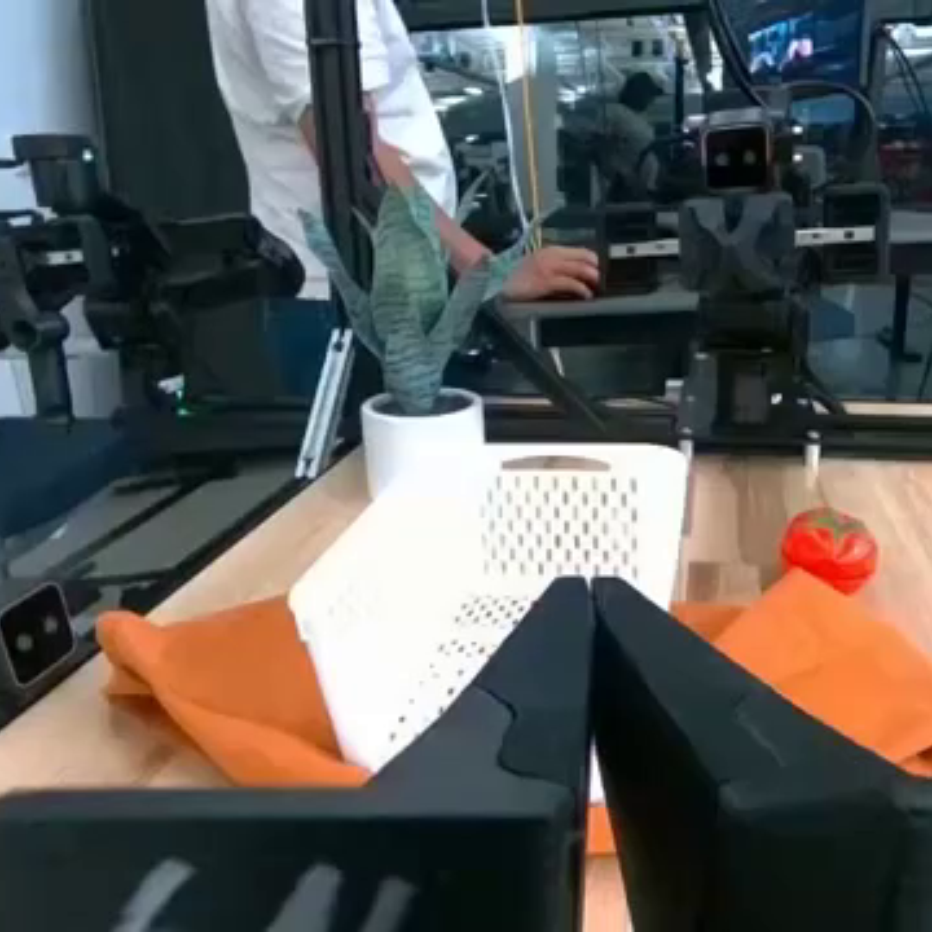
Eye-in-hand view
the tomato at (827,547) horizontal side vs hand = right
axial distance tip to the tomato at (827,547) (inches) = 13.1
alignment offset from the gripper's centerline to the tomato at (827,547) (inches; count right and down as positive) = (6.4, 6.0)
